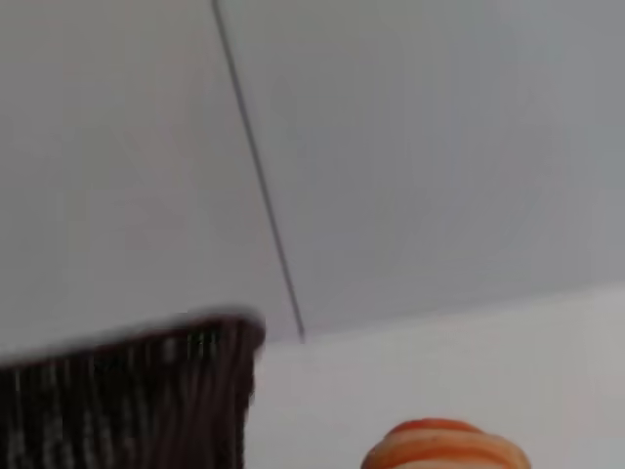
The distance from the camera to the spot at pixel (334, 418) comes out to 503 millimetres.
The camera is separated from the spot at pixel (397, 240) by 578 millimetres.
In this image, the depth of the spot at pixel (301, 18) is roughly 494 millimetres.
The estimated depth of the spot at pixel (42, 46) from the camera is 493 millimetres.
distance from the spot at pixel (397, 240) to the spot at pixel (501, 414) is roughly 186 millimetres
